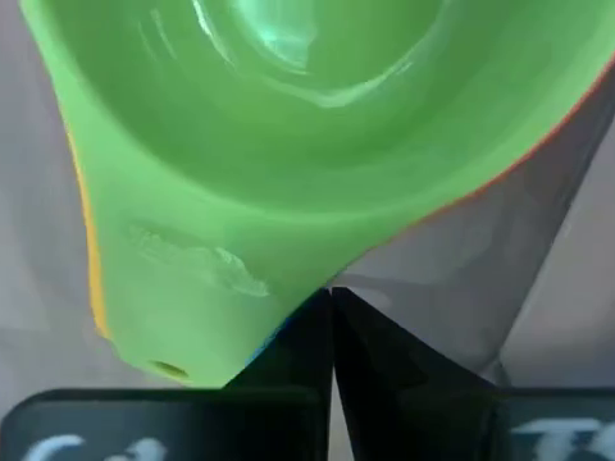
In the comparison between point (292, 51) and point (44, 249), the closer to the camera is point (292, 51).
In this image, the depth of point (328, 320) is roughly 8.5 cm.
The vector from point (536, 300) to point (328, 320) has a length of 9.8 cm.
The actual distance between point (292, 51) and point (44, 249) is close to 12.7 cm.
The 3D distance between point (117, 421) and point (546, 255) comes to 14.1 cm.
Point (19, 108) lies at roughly 13.4 cm from the camera.
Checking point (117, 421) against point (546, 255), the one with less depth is point (117, 421).
